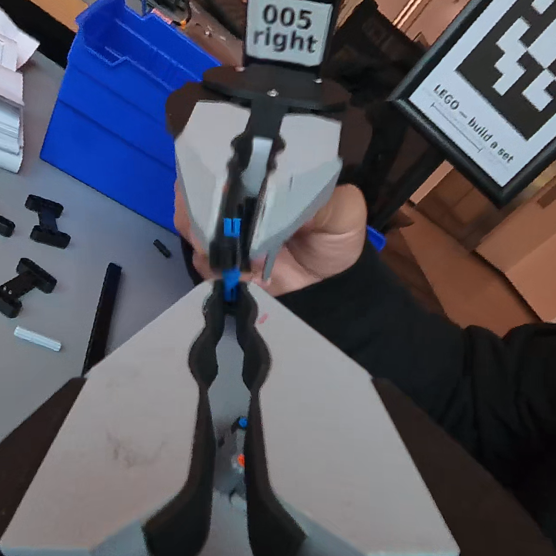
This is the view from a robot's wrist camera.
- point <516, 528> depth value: 7 cm.
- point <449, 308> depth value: 402 cm.
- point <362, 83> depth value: 121 cm.
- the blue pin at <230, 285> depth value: 14 cm.
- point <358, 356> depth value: 38 cm.
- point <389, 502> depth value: 7 cm.
